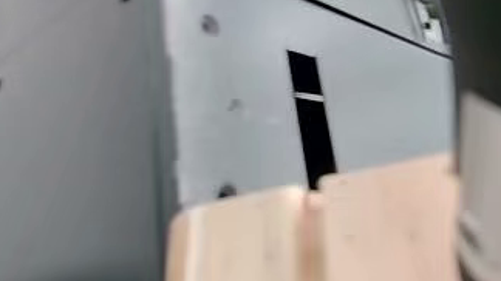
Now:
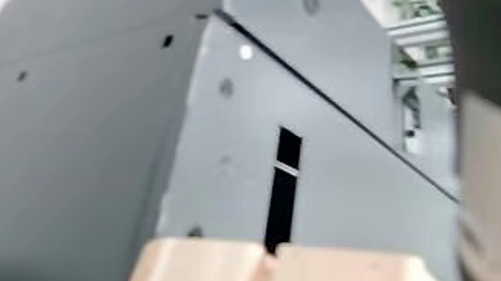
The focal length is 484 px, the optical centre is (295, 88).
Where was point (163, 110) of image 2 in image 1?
[146, 69]
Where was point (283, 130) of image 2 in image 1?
[291, 54]
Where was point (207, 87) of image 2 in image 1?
[187, 30]
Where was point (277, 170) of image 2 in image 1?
[298, 100]
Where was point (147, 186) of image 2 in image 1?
[155, 157]
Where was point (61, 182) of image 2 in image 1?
[68, 181]
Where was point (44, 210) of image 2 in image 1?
[61, 215]
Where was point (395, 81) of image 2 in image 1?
out of view
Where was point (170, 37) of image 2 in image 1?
out of view
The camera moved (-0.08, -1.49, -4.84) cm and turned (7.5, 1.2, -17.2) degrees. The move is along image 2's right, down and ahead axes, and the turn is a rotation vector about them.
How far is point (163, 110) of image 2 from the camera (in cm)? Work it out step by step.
Same point in image 1: (146, 69)
Lens distortion: small
Without the rotation = (146, 69) rotated by (-7.5, -1.2, 17.2) degrees = (138, 87)
Disparity in x = 138 − 163 = -25 px
Pixels from centre = 138 − 295 = -157 px
Depth = (focal length × move right − pixels from centre × move ahead) / disparity = (484 × (-0.08) − (-157) × (-4.84)) / (-25) = (-38.72 − 759.88) / (-25) = -798.6 / (-25) = 31.9 cm
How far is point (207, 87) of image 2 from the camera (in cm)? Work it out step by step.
Same point in image 1: (187, 30)
Lens distortion: small
Without the rotation = (187, 30) rotated by (-7.5, -1.2, 17.2) degrees = (190, 62)
Disparity in y = 62 − 87 = -25 px
Pixels from centre = 62 − 88 = -26 px
Depth = (focal length × move down − pixels from centre × move ahead) / disparity = (484 × (-1.49) − (-26) × (-4.84)) / (-25) = (-721.16 − 125.84) / (-25) = -847 / (-25) = 33.9 cm
